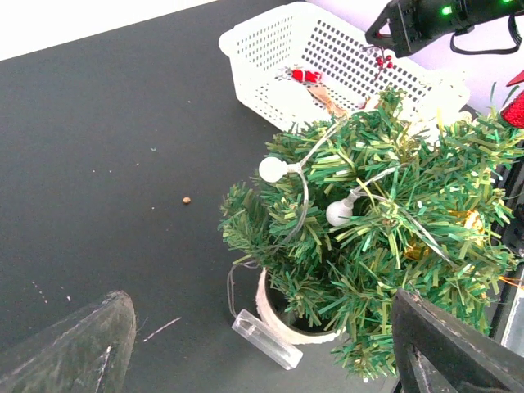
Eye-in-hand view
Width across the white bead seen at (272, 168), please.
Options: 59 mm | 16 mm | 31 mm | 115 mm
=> 16 mm
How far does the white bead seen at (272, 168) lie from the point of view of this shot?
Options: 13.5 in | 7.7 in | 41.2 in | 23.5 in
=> 7.7 in
